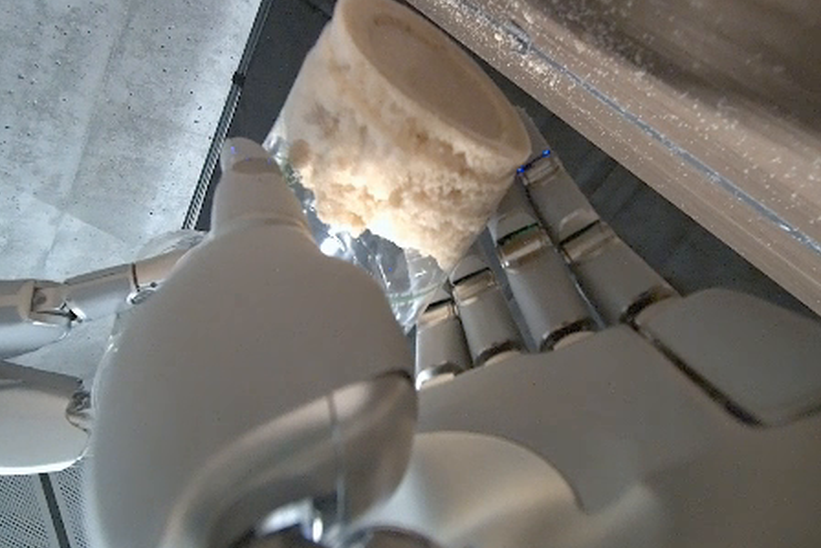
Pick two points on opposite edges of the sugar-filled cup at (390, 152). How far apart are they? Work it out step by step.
Real size ≈ 5.9 cm
Edge pixels: (297, 79), (484, 227)
Size in pixels = √((484 − 297)² + (227 − 79)²) = 238 px
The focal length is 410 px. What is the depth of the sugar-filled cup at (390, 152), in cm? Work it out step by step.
Distance = focal length × real size ÷ size in pixels = 410 × 5.9 ÷ 238 = 10.2 cm
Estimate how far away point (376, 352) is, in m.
0.051
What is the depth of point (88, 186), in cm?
73.1
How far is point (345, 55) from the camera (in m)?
0.093
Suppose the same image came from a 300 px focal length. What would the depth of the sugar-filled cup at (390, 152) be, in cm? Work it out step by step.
Distance = focal length × real size ÷ size in pixels = 300 × 5.9 ÷ 238 = 7.4 cm
